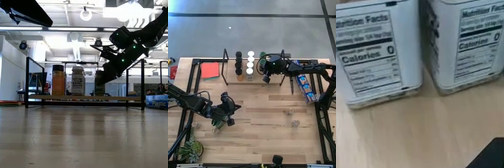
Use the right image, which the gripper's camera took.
Q: Compute the norm of the vector from the surface at <458, 104> to the surface at <488, 112>.
A: About 19 mm, straight-line.
Q: The surface at <458, 104> vs the surface at <378, 42>, which is nearer the lens?
A: The surface at <378, 42> is the nearer one.
Q: Tell me the distance from the viewpoint to the surface at <472, 97>.
A: That's 169 mm.
